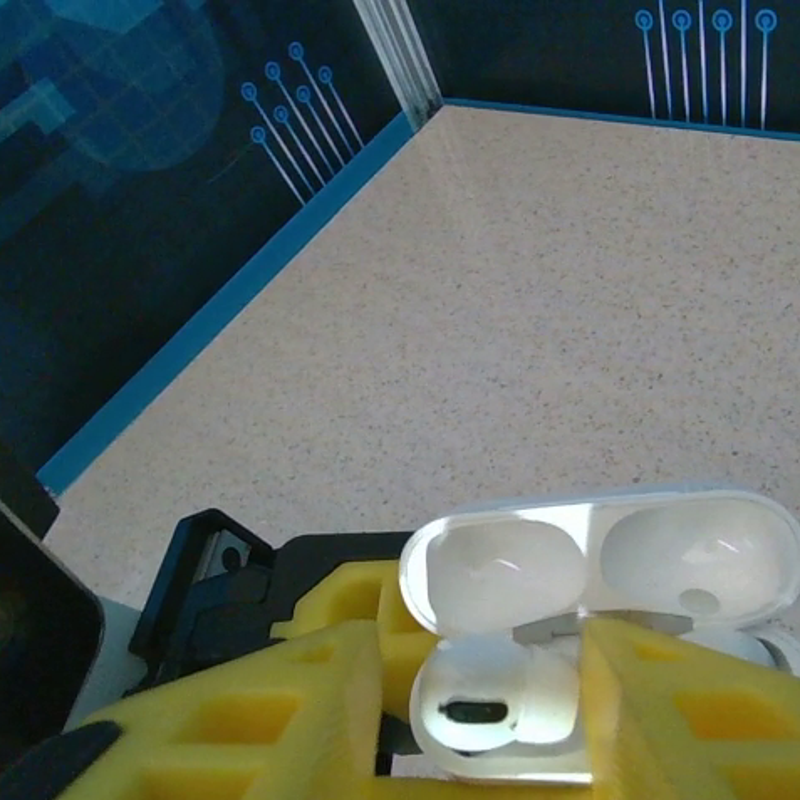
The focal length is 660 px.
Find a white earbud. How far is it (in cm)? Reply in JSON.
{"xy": [477, 708], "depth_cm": 9.4}
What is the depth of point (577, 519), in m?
0.10
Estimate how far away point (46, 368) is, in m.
0.64
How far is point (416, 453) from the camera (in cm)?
49.7
